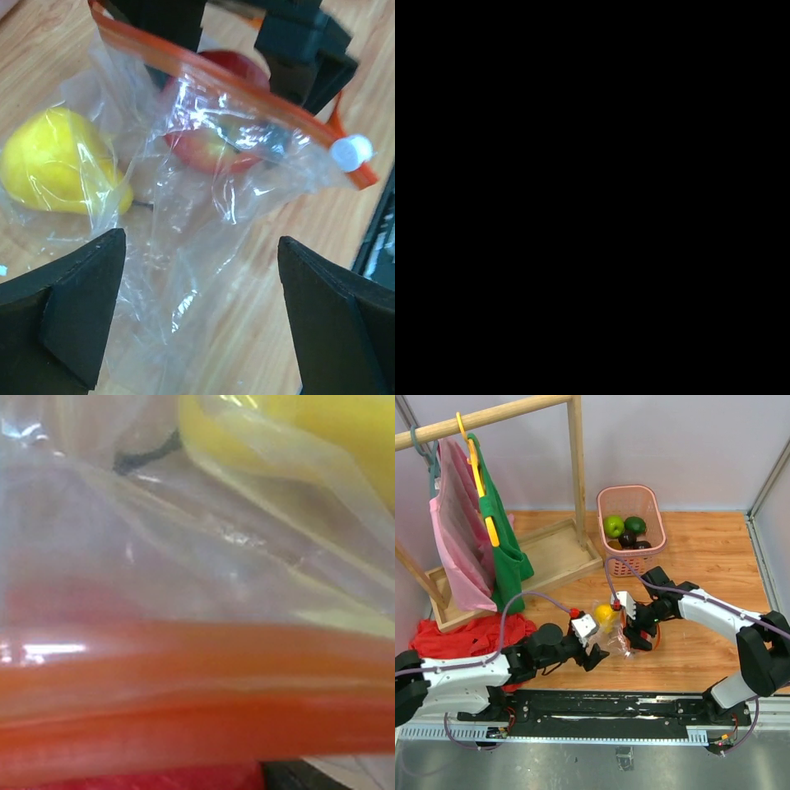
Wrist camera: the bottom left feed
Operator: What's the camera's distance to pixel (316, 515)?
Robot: The camera is separated from pixel (316, 515) by 0.173 m.
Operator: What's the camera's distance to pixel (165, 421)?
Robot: The camera is separated from pixel (165, 421) by 0.175 m.
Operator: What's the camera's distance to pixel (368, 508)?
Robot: The camera is separated from pixel (368, 508) by 0.171 m.
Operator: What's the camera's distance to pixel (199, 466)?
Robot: The camera is separated from pixel (199, 466) by 0.175 m.
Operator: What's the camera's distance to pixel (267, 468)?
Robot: The camera is separated from pixel (267, 468) by 0.171 m.
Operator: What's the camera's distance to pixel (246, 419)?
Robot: The camera is separated from pixel (246, 419) by 0.169 m.
